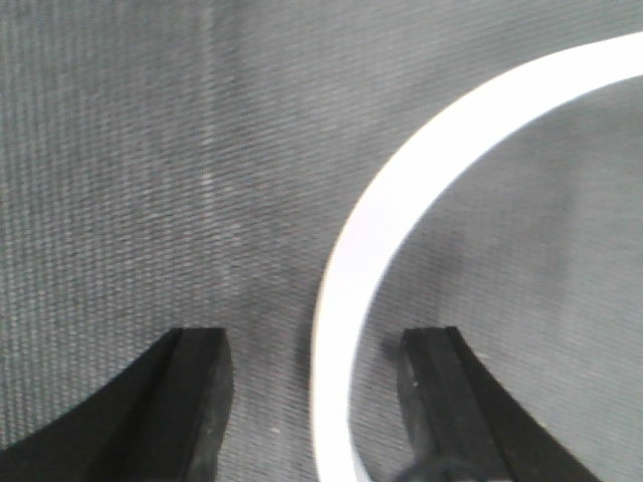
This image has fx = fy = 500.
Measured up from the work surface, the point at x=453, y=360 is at 24 millimeters.
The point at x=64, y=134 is 0 millimeters above the work surface.
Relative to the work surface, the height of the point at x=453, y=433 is 42 millimeters.
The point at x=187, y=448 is 44 millimeters above the work surface.
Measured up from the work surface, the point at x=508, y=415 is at 40 millimeters.
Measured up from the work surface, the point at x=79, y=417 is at 40 millimeters.
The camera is 112 millimeters above the work surface.
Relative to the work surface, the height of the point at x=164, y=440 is 42 millimeters.
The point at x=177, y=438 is 41 millimeters above the work surface.
